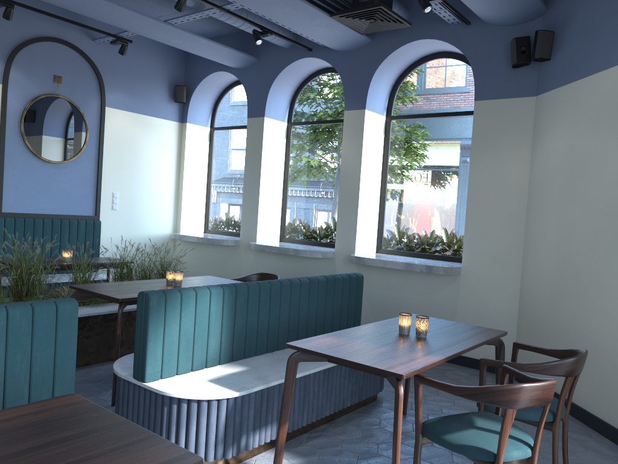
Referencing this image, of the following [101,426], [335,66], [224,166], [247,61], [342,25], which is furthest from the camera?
[224,166]

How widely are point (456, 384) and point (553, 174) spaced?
80.2 inches

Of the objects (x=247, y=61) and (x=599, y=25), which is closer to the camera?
(x=599, y=25)

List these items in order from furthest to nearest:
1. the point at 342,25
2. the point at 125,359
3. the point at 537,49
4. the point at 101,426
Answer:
the point at 342,25 → the point at 537,49 → the point at 125,359 → the point at 101,426

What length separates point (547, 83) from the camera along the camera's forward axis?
4.85 metres

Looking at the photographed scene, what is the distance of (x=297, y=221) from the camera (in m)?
7.45

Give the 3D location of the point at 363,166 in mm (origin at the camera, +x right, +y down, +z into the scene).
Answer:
(639, -767, 6265)

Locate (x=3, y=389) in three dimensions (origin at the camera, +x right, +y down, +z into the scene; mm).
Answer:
(-1345, 694, 2355)

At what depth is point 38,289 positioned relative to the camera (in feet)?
15.1

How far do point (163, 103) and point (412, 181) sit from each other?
13.0 ft

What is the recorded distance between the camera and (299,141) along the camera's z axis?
293 inches

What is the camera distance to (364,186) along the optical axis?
6.31 meters

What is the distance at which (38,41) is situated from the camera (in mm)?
6439

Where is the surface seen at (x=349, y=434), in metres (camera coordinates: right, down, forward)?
(0.27, 1.34, 3.55)

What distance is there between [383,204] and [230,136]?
2.97m

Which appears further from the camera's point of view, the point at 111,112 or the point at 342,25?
the point at 111,112

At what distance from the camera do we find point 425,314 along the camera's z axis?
224 inches

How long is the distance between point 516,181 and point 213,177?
488 cm

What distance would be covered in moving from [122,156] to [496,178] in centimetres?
500

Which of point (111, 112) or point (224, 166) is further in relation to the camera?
point (224, 166)

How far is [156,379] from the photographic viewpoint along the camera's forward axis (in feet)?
9.83

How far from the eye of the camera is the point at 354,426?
3.69m

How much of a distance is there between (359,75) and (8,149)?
4.21 meters
